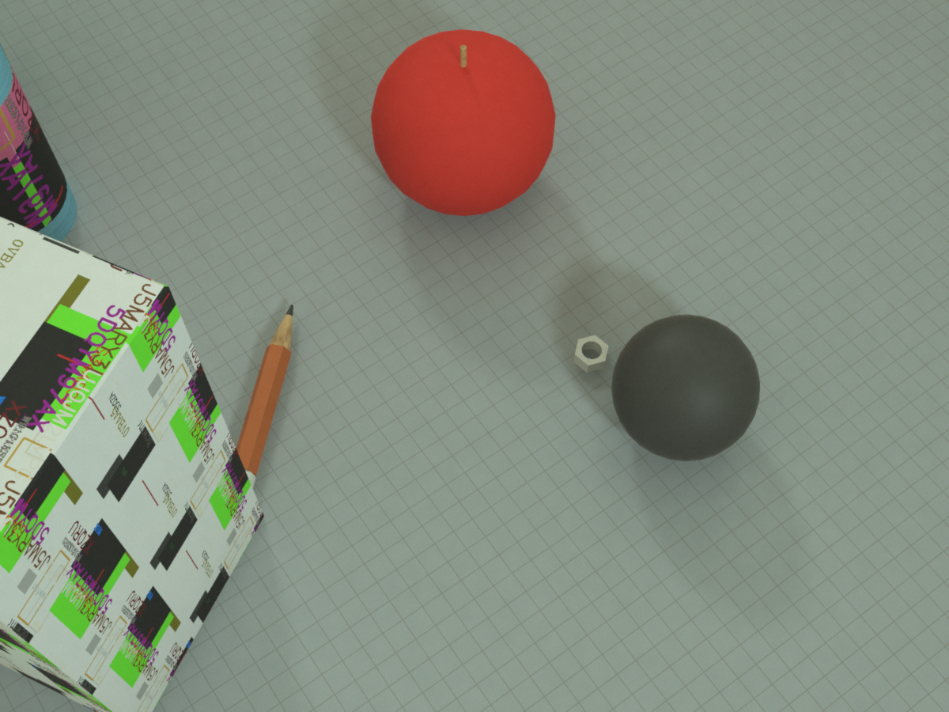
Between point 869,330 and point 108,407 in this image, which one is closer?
point 108,407

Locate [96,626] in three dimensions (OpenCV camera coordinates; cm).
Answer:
(-11.2, 8.0, 35.3)

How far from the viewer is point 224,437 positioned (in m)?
0.392

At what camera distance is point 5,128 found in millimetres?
459

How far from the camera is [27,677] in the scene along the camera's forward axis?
17.08 inches

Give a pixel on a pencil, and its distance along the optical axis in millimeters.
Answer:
(265, 398), 477 millimeters

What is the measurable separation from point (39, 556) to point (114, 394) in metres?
0.045

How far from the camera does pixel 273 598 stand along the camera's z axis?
44.9 cm

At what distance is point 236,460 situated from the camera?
41.1 cm

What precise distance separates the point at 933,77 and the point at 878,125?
0.043m

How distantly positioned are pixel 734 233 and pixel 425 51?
15.9 centimetres

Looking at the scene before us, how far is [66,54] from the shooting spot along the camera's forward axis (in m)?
0.576

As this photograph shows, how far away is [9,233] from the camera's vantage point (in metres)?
0.320

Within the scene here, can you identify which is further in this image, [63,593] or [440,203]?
[440,203]

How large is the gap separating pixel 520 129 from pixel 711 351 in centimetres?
12.2

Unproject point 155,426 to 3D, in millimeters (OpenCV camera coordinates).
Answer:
(-91, 20, 339)

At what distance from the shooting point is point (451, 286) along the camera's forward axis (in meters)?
0.515

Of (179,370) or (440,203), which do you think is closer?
(179,370)
